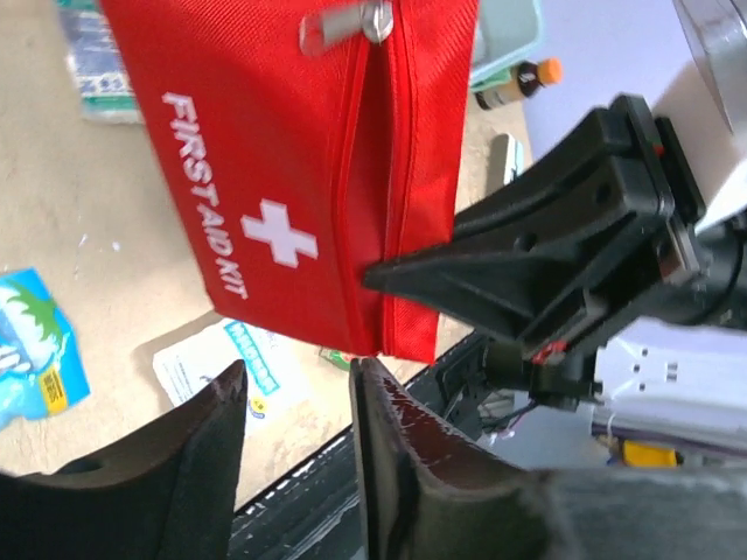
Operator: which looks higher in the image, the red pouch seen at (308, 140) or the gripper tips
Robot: The red pouch seen at (308, 140) is higher in the image.
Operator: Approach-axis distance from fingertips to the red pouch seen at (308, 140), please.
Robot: Measured along the approach axis, the fingertips are short of the red pouch seen at (308, 140) by 8.2 centimetres.
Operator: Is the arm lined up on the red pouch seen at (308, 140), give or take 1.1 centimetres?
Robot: Nope.
